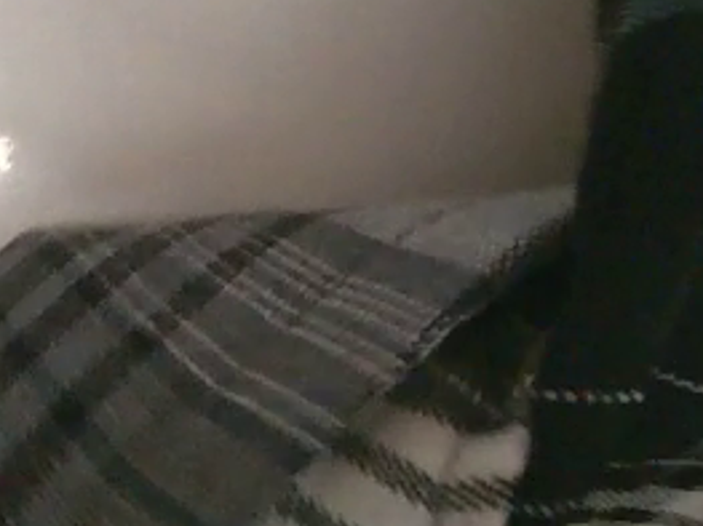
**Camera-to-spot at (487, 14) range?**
approximately 0.095 meters

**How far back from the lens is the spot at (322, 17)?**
approximately 0.092 meters

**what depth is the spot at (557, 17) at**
approximately 0.097 meters

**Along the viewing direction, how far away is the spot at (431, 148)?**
approximately 0.096 meters

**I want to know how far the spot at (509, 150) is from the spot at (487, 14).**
approximately 0.012 meters

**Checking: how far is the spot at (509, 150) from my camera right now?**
approximately 0.098 meters

